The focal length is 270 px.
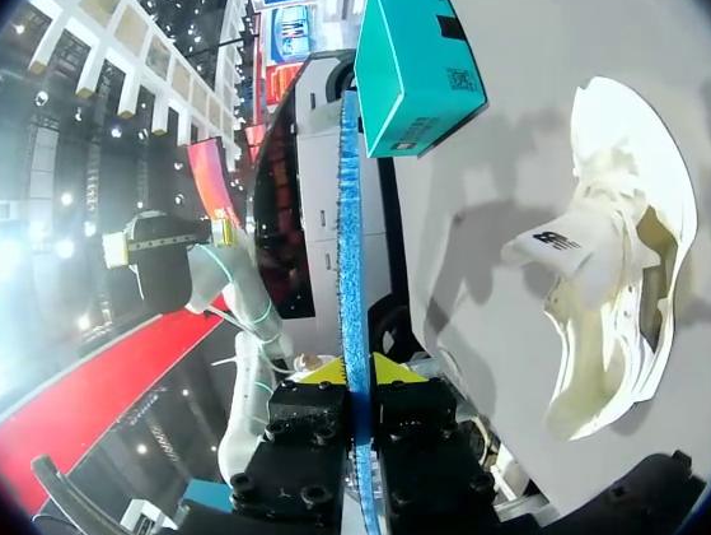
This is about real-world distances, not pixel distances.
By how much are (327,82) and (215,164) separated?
3.732 metres

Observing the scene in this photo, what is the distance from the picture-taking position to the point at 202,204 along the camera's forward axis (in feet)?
16.370

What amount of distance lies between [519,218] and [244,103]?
6.724m

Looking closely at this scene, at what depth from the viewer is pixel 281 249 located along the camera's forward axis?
8.711ft

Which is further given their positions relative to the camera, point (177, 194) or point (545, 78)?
point (177, 194)

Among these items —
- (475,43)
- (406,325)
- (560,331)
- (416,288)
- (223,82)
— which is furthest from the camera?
(223,82)

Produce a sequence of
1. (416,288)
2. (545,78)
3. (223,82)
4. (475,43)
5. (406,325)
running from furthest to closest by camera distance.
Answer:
(223,82), (406,325), (416,288), (475,43), (545,78)

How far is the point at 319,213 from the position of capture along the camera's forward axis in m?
2.536

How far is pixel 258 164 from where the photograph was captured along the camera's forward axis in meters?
2.467

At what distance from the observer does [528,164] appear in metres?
0.280

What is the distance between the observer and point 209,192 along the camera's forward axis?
4951mm

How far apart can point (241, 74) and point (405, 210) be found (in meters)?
6.783

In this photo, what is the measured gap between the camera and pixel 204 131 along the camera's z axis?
5.136 meters

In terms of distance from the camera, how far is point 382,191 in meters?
2.528

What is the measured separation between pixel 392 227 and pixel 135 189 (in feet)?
15.671

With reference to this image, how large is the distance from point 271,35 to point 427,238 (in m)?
7.251

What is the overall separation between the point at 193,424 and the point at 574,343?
6.405 m

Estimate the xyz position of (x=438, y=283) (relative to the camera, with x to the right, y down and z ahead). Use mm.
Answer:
(219, 43, 693)

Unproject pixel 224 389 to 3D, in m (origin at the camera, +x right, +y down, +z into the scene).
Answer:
(-3.041, 2.836, 5.283)

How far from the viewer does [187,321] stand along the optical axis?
4754 mm

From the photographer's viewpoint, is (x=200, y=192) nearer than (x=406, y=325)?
No

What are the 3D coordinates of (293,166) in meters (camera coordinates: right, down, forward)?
(-0.626, -1.003, 2.508)
